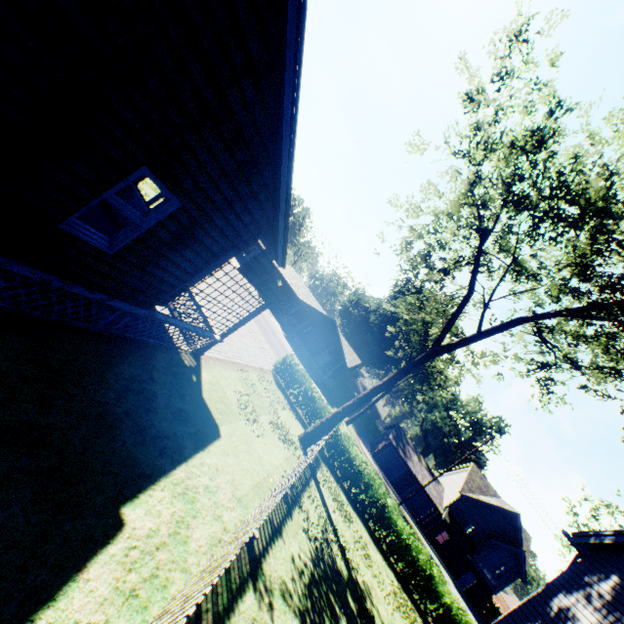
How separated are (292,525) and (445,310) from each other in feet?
41.2

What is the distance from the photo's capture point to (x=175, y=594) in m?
4.97

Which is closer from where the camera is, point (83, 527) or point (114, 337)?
point (83, 527)

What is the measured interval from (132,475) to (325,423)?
1191cm

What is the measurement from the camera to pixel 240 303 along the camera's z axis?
26912mm

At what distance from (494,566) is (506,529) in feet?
21.7

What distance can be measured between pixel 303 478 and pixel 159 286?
10.2 meters

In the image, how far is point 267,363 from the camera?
840 inches

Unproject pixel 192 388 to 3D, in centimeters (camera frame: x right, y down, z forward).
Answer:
(-373, 238, 977)

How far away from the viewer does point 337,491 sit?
16.9m

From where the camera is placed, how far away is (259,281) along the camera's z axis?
876 cm

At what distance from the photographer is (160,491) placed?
6018 millimetres

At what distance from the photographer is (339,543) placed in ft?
40.9

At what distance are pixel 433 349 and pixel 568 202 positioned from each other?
8.30 meters

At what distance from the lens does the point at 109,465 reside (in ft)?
17.7

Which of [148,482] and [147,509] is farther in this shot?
[148,482]

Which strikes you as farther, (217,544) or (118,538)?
(217,544)

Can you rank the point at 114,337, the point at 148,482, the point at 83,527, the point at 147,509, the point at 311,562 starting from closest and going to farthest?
the point at 83,527 < the point at 147,509 < the point at 148,482 < the point at 114,337 < the point at 311,562

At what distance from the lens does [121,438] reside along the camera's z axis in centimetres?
598

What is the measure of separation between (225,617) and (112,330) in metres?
6.28

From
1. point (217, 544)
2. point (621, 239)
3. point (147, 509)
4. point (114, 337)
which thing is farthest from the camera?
point (621, 239)

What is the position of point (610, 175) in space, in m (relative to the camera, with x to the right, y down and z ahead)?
(9.36, -4.28, 9.80)

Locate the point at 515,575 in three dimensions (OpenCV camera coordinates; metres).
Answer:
(23.79, 30.87, 36.68)
